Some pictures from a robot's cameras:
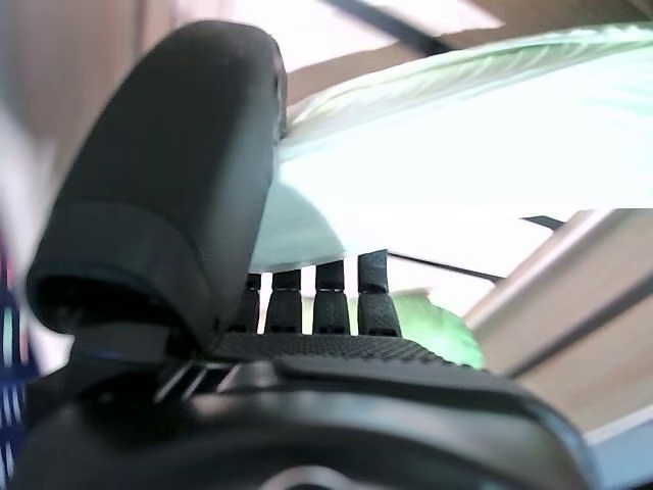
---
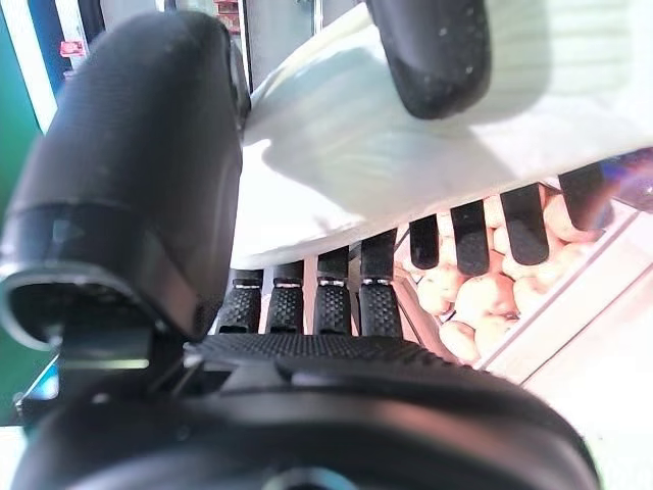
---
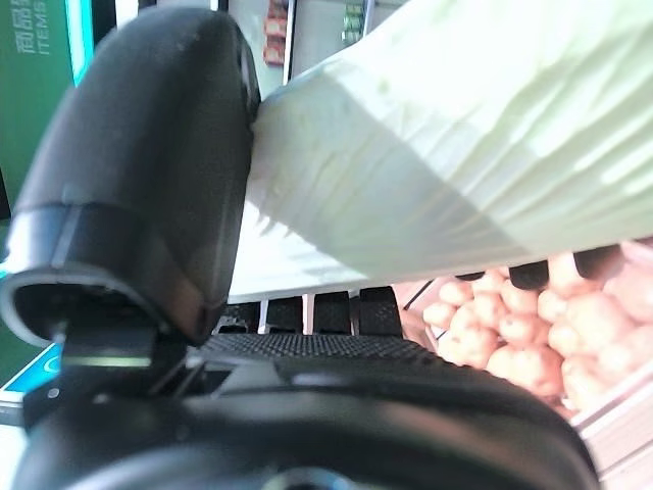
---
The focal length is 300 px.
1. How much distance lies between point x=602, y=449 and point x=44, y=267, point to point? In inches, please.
19.2 in
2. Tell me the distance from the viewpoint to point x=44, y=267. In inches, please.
1.8 in
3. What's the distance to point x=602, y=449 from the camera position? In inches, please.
12.2 in
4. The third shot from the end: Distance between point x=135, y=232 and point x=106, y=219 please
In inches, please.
0.2 in
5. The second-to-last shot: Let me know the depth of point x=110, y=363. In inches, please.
2.0 in
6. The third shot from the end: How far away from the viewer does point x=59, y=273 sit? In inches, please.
1.8 in
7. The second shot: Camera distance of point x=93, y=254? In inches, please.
1.8 in
